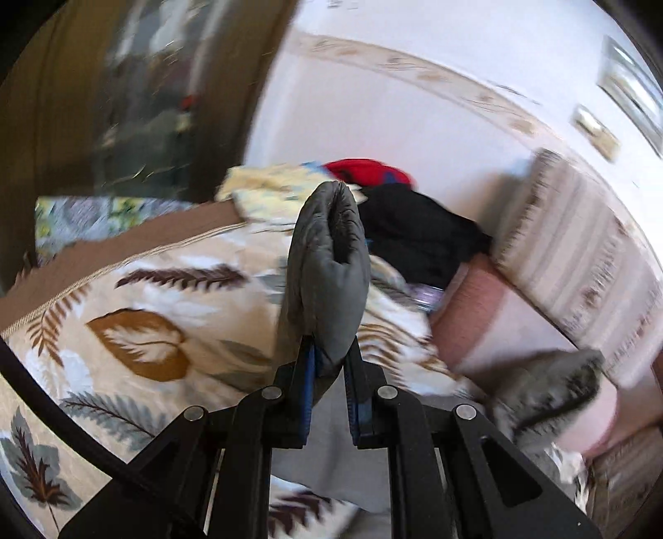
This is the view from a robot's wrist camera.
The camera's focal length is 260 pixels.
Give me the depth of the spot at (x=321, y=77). 68.6 cm
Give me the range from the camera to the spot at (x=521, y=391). 32.5 cm
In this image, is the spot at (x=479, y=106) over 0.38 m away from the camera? yes
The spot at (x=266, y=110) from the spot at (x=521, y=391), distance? 110.0 cm
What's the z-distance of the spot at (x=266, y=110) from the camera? 78.0 cm
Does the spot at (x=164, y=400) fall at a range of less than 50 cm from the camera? yes
